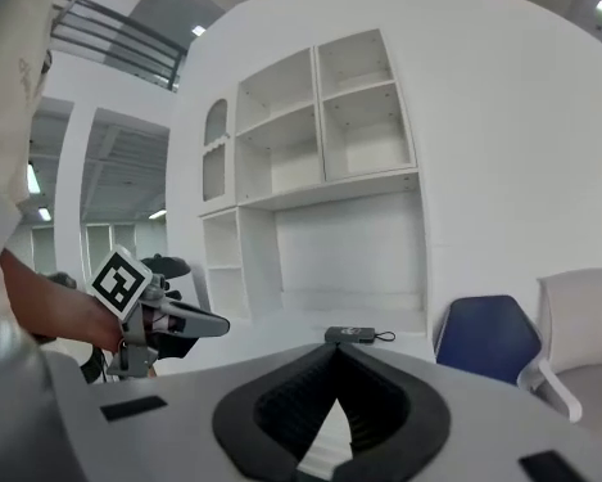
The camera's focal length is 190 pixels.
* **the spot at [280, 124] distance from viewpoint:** 30 in
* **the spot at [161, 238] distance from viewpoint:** 201 in
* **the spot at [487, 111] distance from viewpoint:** 19 in
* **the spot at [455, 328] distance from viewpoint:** 21 in
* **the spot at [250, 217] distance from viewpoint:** 35 in
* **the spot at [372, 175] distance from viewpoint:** 21 in
